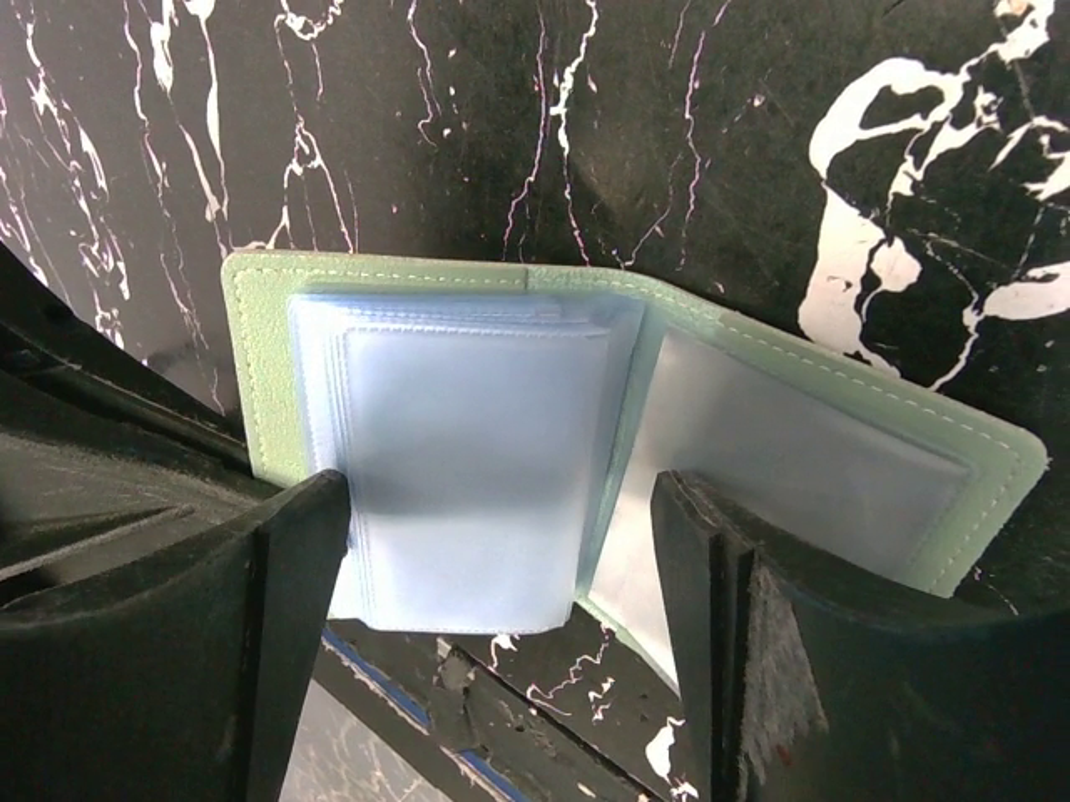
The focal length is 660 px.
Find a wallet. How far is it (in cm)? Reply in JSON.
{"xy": [504, 408], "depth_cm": 13.5}
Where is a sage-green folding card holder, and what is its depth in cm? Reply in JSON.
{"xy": [890, 475], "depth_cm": 11.8}
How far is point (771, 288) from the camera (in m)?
0.122
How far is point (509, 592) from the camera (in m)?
0.164
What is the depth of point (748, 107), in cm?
11.2
